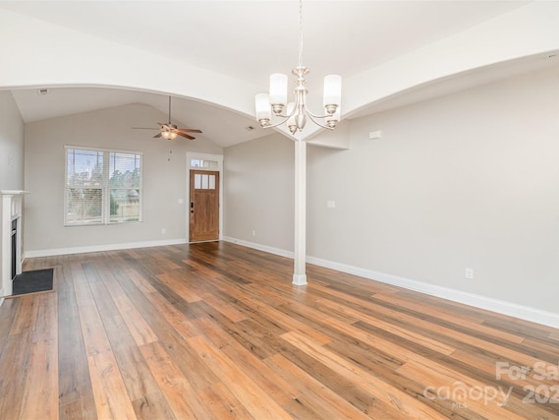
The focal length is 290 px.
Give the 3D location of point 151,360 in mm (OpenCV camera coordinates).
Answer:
(-1064, 1254, 2418)

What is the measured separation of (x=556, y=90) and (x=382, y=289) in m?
3.13

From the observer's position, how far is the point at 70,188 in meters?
6.71

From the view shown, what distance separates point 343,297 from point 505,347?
5.86 ft

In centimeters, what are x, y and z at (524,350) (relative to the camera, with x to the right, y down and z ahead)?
(224, 129, 261)

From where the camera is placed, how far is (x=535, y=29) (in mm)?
2250

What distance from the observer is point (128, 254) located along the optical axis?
6681 mm

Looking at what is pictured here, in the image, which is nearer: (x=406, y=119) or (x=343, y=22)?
(x=343, y=22)

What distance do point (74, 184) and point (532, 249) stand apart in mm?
8497

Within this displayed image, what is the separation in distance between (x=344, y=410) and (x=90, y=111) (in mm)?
7842

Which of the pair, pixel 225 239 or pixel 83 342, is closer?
pixel 83 342

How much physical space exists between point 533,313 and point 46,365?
15.9ft

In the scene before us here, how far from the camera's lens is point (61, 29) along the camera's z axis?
272 cm

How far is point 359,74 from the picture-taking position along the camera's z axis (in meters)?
3.59

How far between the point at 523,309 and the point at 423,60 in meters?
3.01

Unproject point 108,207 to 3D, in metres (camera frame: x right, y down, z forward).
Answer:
(-4.23, -0.07, 7.19)

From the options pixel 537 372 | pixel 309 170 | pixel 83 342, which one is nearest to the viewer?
pixel 537 372

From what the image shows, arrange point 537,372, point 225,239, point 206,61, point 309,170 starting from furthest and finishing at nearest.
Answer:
point 225,239, point 309,170, point 206,61, point 537,372

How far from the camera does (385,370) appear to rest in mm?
2275

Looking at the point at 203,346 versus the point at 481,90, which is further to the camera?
the point at 481,90

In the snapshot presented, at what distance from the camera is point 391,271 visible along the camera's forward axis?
15.2 feet

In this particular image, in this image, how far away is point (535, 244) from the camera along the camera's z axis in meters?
3.23

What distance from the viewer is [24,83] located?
8.29ft
